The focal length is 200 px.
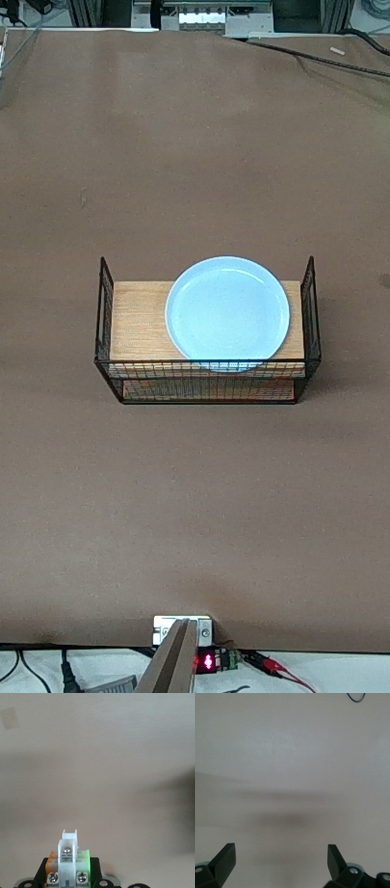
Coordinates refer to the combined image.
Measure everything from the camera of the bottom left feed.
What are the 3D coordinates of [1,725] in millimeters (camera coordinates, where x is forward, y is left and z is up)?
(293, 149, 102)

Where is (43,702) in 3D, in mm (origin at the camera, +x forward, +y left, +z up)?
(294, 83, 135)

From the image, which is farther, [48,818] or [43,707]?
[48,818]

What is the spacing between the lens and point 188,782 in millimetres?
372

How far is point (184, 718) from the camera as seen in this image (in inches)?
13.23

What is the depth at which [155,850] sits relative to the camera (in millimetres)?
408

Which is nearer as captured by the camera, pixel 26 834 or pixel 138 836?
pixel 26 834

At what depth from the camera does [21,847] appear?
0.359m

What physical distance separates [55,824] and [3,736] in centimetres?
17.4

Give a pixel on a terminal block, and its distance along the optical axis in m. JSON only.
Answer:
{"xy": [68, 865], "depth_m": 0.125}

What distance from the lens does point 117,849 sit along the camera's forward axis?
394 mm

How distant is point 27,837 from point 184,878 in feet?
1.157

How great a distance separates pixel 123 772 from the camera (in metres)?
0.348

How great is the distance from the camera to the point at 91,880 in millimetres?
124

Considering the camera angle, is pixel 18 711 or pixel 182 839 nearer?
pixel 18 711

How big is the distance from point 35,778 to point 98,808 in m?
0.125

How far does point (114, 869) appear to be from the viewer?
407 mm

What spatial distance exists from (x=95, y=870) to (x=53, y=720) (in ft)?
0.808
